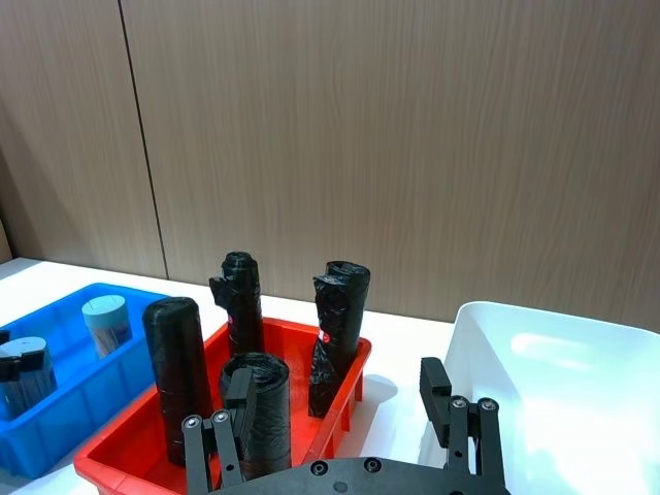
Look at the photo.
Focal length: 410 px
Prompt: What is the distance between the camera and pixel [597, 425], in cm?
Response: 41.6

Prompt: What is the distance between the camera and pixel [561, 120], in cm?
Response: 48.5

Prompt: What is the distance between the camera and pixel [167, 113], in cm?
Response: 64.5

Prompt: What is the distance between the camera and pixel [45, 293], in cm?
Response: 72.1

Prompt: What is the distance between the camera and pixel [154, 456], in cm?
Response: 37.7

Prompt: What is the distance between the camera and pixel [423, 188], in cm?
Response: 56.4

